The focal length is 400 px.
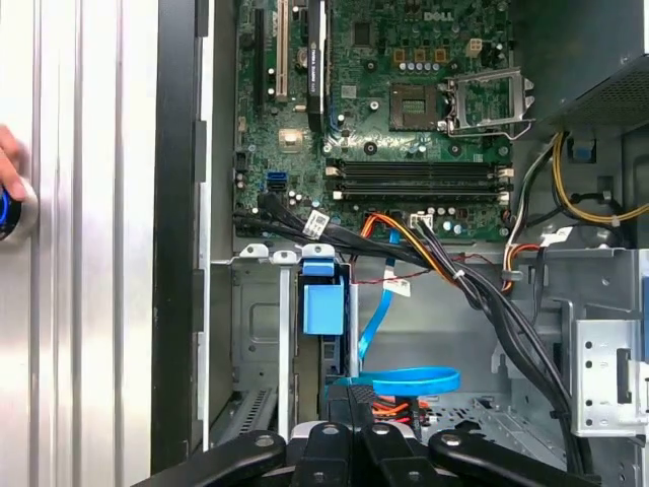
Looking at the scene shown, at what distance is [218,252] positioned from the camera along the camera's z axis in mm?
302

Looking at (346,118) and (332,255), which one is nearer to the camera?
(332,255)

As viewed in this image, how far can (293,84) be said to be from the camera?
35.7 centimetres

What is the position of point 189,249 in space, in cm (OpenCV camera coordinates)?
(-6.6, 0.0, 19.9)

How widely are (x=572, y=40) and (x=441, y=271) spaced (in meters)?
0.186

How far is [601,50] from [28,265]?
19.30 inches

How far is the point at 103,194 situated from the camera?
37.8cm

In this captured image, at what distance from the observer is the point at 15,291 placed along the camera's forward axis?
0.375 metres

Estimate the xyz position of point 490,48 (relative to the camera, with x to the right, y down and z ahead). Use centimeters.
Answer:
(15.0, -17.8, 35.5)

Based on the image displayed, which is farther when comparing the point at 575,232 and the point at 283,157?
the point at 283,157

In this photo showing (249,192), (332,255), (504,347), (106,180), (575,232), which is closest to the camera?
(332,255)

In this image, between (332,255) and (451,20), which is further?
(451,20)

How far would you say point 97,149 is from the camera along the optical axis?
379 mm

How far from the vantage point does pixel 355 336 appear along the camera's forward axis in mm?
224

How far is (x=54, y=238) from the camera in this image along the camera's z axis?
1.236 ft

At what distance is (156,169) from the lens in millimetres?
200

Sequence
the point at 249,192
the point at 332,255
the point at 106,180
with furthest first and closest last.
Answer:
the point at 106,180 → the point at 249,192 → the point at 332,255

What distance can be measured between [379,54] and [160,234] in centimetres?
26.6

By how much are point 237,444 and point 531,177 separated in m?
0.338

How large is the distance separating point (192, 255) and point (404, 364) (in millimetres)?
244

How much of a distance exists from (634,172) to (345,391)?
354mm

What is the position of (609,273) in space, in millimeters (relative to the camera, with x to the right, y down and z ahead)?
(167, 15, 231)

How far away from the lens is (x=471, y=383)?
36.9 centimetres
